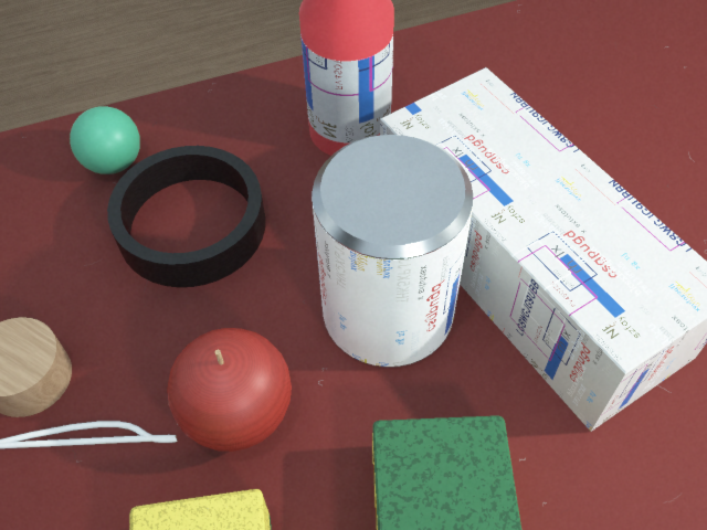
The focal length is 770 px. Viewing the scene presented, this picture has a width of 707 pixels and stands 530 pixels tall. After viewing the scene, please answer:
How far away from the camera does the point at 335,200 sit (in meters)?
0.347

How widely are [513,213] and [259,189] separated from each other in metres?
0.156

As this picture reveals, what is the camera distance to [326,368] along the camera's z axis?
42.2cm

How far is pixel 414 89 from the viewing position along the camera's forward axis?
0.546 metres

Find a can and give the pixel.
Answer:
[390,246]

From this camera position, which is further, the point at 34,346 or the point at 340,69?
the point at 340,69

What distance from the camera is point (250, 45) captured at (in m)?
1.542

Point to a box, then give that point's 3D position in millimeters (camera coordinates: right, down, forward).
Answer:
(563, 252), at (104, -6, 381)

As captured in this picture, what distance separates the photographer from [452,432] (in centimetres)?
36.4

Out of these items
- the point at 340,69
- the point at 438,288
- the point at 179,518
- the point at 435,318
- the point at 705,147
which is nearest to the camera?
the point at 179,518

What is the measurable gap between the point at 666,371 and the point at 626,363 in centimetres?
6.7

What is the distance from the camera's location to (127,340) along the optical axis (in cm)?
43.4

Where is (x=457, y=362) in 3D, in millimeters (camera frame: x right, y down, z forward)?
(57, 54, 422)

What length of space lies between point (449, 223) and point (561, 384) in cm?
12.1

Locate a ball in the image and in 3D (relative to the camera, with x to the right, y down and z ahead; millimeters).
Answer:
[105,140], at (-152, -76, 473)

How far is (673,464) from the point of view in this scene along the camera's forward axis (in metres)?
0.388

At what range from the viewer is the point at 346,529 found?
1.221ft

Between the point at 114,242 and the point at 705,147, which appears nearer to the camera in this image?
the point at 114,242

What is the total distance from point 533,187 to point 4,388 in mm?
291

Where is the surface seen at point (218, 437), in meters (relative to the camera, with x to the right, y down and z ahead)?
(-0.064, 0.081, 0.362)
